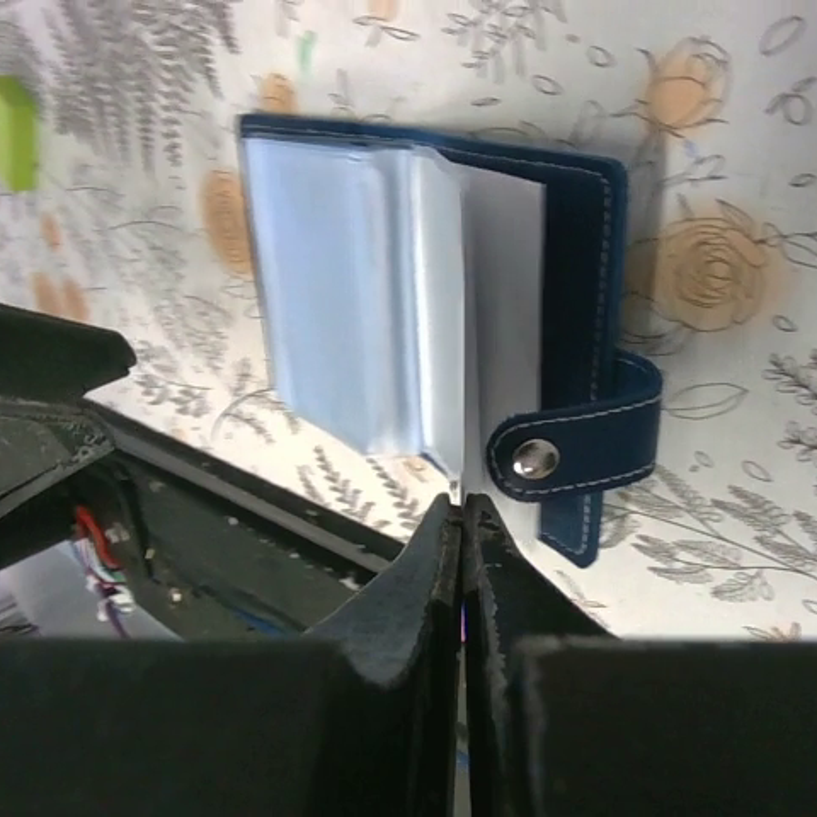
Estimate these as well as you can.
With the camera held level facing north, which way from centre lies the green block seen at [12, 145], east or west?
West
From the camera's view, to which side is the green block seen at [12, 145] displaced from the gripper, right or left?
Left
